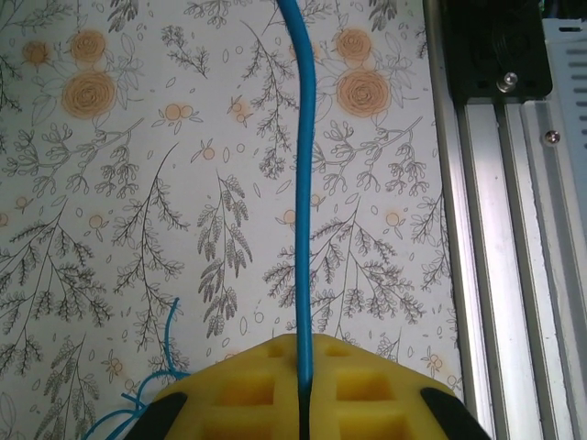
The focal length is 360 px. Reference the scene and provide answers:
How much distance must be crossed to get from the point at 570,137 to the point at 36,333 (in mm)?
391

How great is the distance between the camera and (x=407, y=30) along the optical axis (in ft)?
0.898

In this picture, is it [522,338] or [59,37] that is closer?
[522,338]

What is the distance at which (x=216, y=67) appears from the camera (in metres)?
0.266

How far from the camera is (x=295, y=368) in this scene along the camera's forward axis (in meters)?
0.072

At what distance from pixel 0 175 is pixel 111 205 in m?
0.083

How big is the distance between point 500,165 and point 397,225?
8.7 cm

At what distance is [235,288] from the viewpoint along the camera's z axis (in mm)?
233

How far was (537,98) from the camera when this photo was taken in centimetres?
25.7

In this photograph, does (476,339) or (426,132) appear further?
(426,132)

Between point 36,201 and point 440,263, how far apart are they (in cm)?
27.9

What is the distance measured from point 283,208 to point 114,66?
16.9cm

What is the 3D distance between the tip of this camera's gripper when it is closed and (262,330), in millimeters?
141

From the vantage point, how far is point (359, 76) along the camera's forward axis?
265 mm

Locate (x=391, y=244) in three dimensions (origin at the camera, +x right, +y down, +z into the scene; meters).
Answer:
(0.063, 0.016, 0.240)

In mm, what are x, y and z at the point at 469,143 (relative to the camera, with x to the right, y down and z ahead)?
(124, -55, 255)

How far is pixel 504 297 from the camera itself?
0.232 m

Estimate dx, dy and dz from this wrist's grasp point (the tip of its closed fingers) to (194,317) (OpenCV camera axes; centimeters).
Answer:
(-6.7, 2.8, 13.6)

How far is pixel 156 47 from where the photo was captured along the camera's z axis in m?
0.269

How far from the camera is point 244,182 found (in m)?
0.248

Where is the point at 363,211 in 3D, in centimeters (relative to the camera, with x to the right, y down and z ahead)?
(4.6, -0.6, 24.4)

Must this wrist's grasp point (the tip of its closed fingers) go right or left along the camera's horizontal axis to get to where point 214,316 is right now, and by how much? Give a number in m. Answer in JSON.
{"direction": "left", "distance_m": 0.055}

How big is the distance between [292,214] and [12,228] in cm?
19.0

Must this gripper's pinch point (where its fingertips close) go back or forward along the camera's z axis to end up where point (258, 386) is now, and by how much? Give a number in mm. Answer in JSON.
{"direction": "back", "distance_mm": 22}

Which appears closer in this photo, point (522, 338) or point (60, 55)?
point (522, 338)
